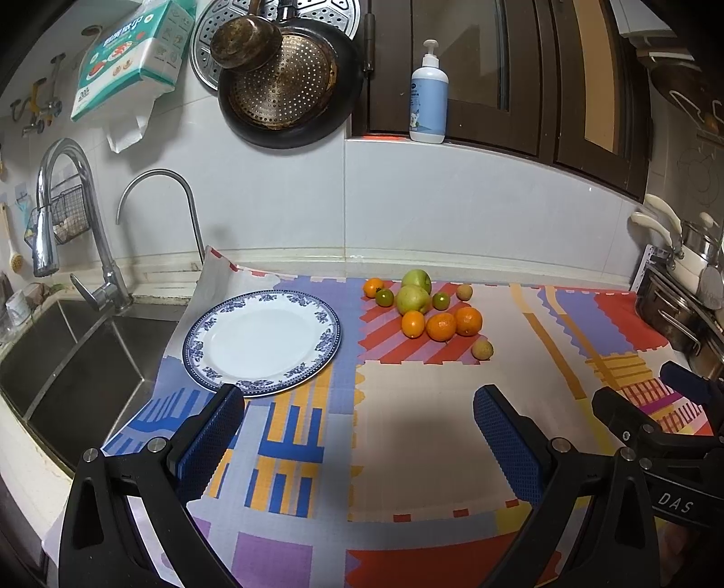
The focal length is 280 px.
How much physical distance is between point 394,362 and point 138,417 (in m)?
0.330

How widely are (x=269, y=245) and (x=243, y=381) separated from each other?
0.901ft

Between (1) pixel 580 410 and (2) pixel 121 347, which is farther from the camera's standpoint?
(2) pixel 121 347

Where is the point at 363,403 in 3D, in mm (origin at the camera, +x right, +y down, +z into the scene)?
(5, 102, 282)

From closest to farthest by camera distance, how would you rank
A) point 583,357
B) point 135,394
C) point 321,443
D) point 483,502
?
point 483,502
point 321,443
point 135,394
point 583,357

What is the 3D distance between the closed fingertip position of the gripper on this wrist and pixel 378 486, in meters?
0.140

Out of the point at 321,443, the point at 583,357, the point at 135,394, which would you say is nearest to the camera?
the point at 321,443

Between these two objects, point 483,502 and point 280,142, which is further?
point 280,142

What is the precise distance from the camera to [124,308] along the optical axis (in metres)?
0.451

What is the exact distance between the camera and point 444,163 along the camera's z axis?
15.05 inches

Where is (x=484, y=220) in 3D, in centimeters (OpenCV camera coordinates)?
(21.9, -15.2, 43.0)

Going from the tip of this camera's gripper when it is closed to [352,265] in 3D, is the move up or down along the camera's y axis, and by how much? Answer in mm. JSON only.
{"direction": "up", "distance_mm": 107}

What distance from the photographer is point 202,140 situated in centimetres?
36.3

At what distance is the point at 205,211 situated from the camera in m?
0.439

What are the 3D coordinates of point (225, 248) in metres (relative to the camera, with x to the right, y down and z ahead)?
(-0.256, -0.112, 0.483)

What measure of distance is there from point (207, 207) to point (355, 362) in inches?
15.16

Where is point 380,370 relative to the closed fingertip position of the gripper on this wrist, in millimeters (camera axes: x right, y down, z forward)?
(26, 40, 191)

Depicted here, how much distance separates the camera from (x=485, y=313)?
421 millimetres

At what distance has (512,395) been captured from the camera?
0.923ft

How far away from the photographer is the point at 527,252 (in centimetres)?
45.5

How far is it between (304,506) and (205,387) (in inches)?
6.71

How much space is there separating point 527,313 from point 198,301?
0.543 metres

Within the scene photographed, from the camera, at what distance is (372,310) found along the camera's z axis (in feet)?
1.396

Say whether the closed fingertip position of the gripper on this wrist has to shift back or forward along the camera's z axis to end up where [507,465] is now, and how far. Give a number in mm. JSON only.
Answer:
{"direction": "back", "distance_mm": 61}

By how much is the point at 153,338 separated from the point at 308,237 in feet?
1.091

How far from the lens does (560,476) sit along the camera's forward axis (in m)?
0.047

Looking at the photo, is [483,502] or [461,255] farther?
[461,255]
